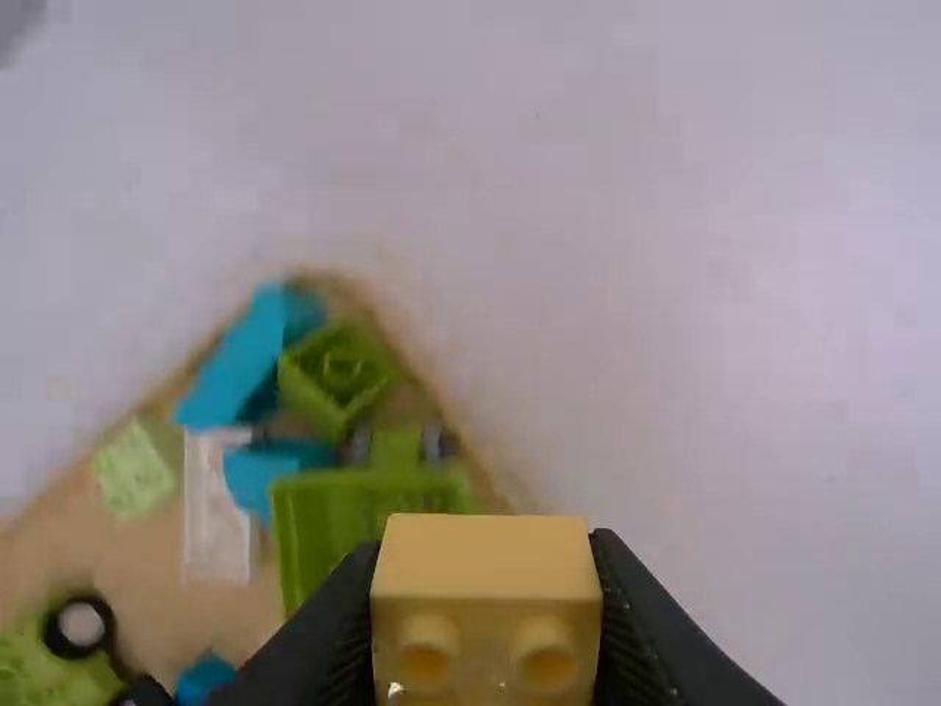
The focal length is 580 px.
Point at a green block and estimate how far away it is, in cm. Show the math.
Position in the image: (138, 464)
Opposite edges: (114, 440), (169, 495)
Apparent size = √((169 - 114)² + (495 - 440)²) = 78 px
Physical size ≈ 3.4 cm
Distance from the camera = focal length · physical size / apparent size = 580 · 3.4 / 78 = 25.3 cm
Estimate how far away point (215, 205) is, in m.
0.249
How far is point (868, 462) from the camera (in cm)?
18.8
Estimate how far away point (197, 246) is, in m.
0.252
